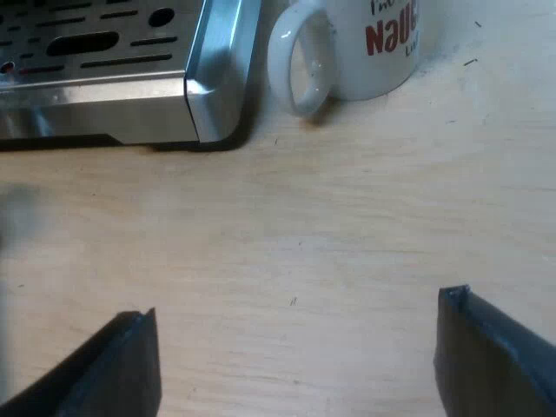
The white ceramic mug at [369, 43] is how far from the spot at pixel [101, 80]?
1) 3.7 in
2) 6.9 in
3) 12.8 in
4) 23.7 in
2
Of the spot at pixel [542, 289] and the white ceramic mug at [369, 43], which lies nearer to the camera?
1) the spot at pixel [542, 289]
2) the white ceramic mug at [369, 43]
1
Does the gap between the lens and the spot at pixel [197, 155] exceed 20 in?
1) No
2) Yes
1
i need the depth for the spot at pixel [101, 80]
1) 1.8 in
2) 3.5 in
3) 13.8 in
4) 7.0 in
3
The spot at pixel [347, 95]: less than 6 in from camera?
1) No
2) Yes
1
